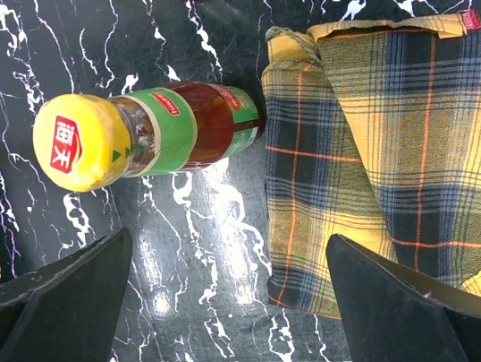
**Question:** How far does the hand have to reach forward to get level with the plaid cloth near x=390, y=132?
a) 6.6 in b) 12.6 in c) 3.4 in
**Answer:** c

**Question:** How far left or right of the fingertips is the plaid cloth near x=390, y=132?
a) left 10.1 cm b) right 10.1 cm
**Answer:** b

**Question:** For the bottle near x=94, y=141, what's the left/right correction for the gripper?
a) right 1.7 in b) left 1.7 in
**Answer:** b

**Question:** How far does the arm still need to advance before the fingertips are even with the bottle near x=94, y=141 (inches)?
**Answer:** 0.2 in

